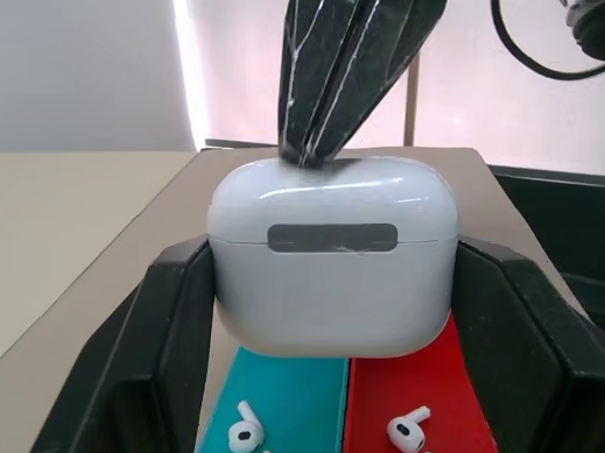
**Roughly how far is pixel (293, 57) from the white case at (331, 252) in the actual scene (centimetres)?**
3.8 centimeters

**Find the distance between the white case at (331, 252) and the camera. Report lengths in centimetres.**
8.9 centimeters

**Please report the distance between the lens and pixel (309, 34). Report lengths in centimetres.**
8.6 centimeters

**How far does the camera sit from pixel (293, 57) (centimetres)?**
8.8 centimeters

